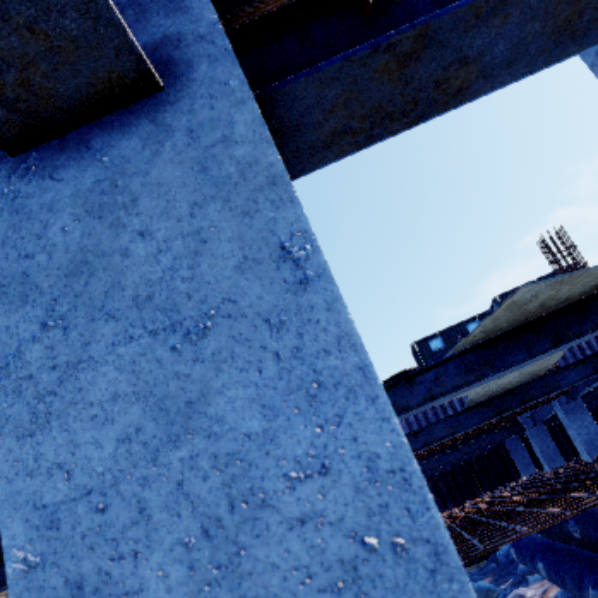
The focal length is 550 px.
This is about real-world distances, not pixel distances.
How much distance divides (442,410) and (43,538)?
30.2m

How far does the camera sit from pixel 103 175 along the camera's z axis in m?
1.03

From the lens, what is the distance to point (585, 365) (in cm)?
1035

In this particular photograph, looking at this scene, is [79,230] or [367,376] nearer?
[367,376]

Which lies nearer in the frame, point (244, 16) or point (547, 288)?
point (244, 16)

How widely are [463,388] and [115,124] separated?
17.2 feet

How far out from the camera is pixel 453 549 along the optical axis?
70cm

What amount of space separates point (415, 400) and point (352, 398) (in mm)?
5353

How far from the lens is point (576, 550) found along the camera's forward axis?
319 inches

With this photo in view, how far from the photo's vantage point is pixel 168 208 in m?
0.97

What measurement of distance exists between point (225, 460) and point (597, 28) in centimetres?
139

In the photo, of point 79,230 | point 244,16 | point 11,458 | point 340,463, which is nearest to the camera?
point 340,463

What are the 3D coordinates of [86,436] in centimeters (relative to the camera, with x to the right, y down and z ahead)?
(-33, 21, 86)

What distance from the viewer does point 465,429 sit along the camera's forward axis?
10.4 meters

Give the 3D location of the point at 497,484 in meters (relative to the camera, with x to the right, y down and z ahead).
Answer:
(10.07, 9.34, 27.52)

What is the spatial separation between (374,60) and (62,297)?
81 cm

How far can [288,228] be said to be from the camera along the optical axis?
0.91m

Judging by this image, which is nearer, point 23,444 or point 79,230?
point 23,444

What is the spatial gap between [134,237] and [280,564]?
0.58 m

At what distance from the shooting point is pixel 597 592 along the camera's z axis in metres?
6.36

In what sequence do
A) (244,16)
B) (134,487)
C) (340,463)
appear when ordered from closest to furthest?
1. (340,463)
2. (134,487)
3. (244,16)

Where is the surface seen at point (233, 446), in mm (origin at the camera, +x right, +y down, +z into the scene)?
(-94, 214, 804)

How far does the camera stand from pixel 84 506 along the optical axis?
2.69 feet
